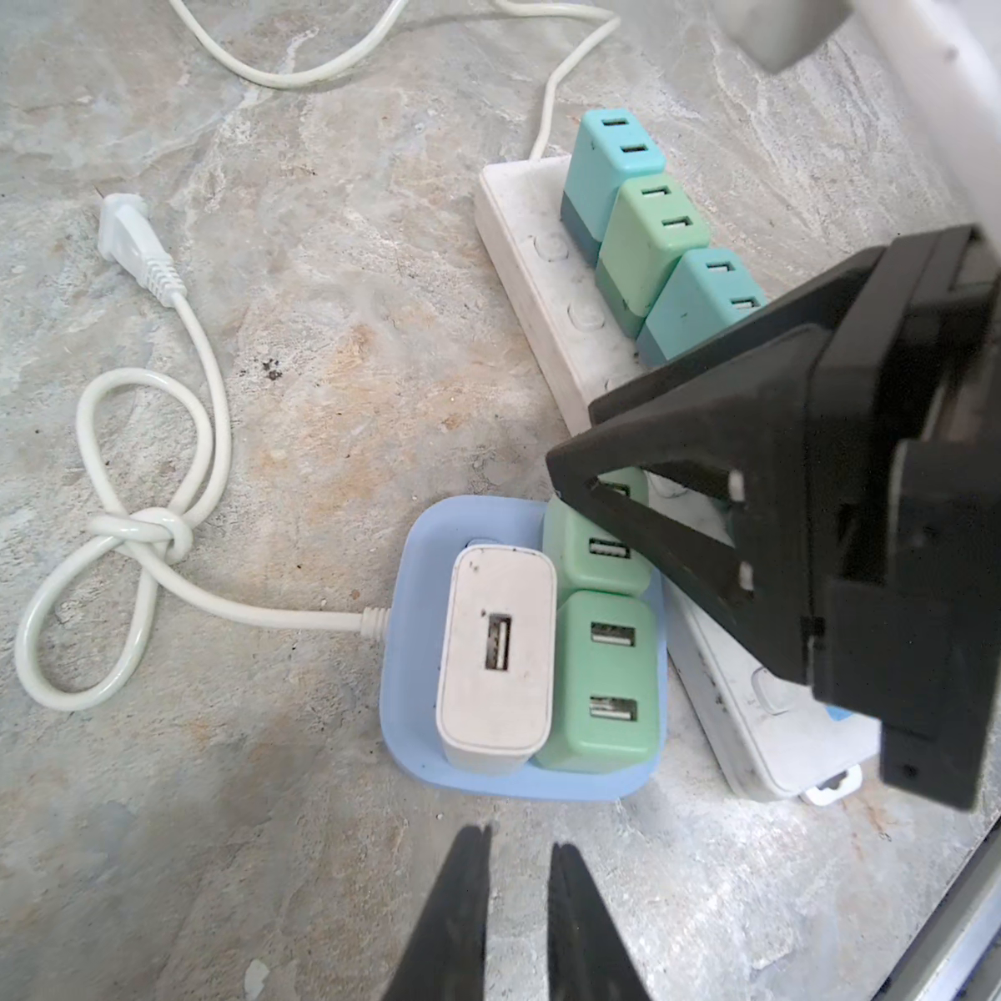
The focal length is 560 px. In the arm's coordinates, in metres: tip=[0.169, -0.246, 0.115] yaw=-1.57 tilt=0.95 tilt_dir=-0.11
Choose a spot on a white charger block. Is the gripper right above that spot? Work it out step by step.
White charger block: pixel (493, 706)
Going straight down, the gripper lands at: (472, 837)
Gap right in the picture ≈ -0.001 m
Gap up in the picture ≈ 0.028 m
Picture right, in the arm's axes = (cos(yaw), sin(yaw)) = (cos(-1.57), sin(-1.57)) = (0.001, -1.000)
Picture up, in the arm's axes = (-sin(yaw), cos(yaw)) = (1.000, 0.001)
Move = gap right × picture right + gap up × picture up = -0.001 × (0.001, -1.000) + 0.028 × (1.000, 0.001) = (0.028, 0.001) m
New position = tip + move = (0.169, -0.246) + (0.028, 0.001) = (0.197, -0.245) m
Length of the move = √(0.028² + 0.001²) = 0.028 m
Lined up (within 0.02 m)? 0.028 ≥ 0.02, so no
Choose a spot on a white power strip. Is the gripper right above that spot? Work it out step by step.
White power strip: pixel (782, 745)
Going straight down, the gripper lands at: (472, 837)
Gap right in the picture ≈ 0.100 m
Gap up in the picture ≈ 0.026 m
Picture right, in the arm's axes = (cos(yaw), sin(yaw)) = (cos(-1.57), sin(-1.57)) = (0.001, -1.000)
Picture up, in the arm's axes = (-sin(yaw), cos(yaw)) = (1.000, 0.001)
Move = gap right × picture right + gap up × picture up = 0.100 × (0.001, -1.000) + 0.026 × (1.000, 0.001) = (0.026, -0.100) m
New position = tip + move = (0.169, -0.246) + (0.026, -0.100) = (0.195, -0.346) m
Length of the move = √(0.026² + (-0.100)²) = 0.103 m
Lined up (within 0.02 m)? 0.103 ≥ 0.02, so no
